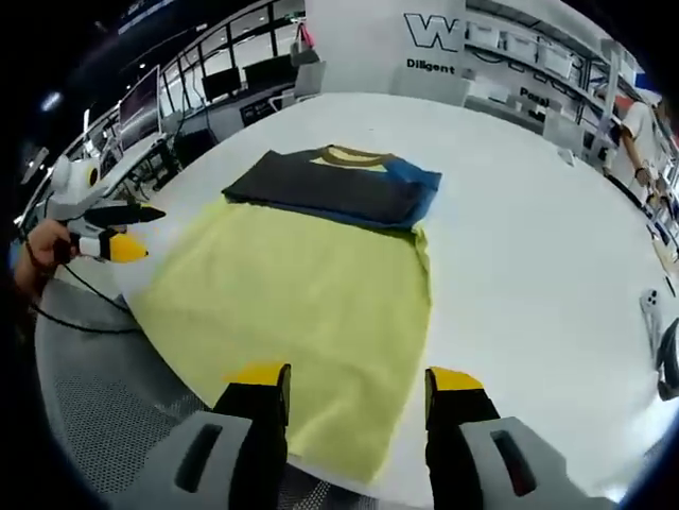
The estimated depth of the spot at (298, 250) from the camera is twenty-four centimetres.
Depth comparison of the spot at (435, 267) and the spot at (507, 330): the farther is the spot at (435, 267).
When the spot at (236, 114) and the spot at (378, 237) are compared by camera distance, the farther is the spot at (236, 114).
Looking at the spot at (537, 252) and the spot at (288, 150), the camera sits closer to the spot at (537, 252).
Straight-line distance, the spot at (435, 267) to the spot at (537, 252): sixteen centimetres.
